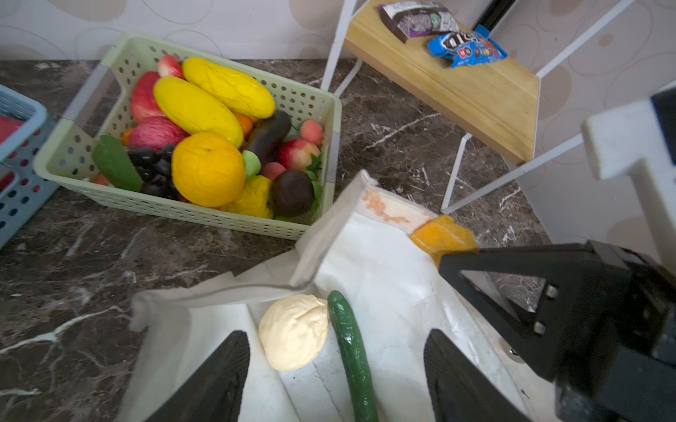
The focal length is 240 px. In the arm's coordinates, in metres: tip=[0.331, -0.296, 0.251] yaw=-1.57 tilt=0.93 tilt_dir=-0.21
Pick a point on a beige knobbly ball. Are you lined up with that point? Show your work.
Beige knobbly ball: pixel (294, 331)
Where the gripper would land, going straight down: (286, 337)
Gap right in the image ~ 0.008 m
Gap up in the image ~ 0.005 m
Image right, in the arm's axes = (cos(yaw), sin(yaw)) = (cos(-1.57), sin(-1.57)) = (0.001, -1.000)
Image up, in the arm's axes = (-sin(yaw), cos(yaw)) = (1.000, 0.001)
Move = gap right * image right + gap up * image up = 0.008 * (0.001, -1.000) + 0.005 * (1.000, 0.001) = (0.005, -0.008) m
New position = tip + move = (0.331, -0.296) + (0.005, -0.008) = (0.336, -0.304) m
Distance to move = sqrt(0.005**2 + (-0.008)**2) = 0.009 m
Lined up (within 0.02 m)? 0.009 < 0.02, so yes
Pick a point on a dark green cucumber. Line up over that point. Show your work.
Dark green cucumber: pixel (351, 350)
Where the gripper would land, going straight down: (286, 337)
Gap right in the image ~ 0.074 m
Gap up in the image ~ -0.014 m
Image right, in the arm's axes = (cos(yaw), sin(yaw)) = (cos(-1.57), sin(-1.57)) = (0.001, -1.000)
Image up, in the arm's axes = (-sin(yaw), cos(yaw)) = (1.000, 0.001)
Move = gap right * image right + gap up * image up = 0.074 * (0.001, -1.000) + (-0.014) * (1.000, 0.001) = (-0.014, -0.074) m
New position = tip + move = (0.331, -0.296) + (-0.014, -0.074) = (0.317, -0.370) m
Distance to move = sqrt((-0.014)**2 + (-0.074)**2) = 0.075 m
Already lined up (within 0.02 m)? 0.075 >= 0.02, so no
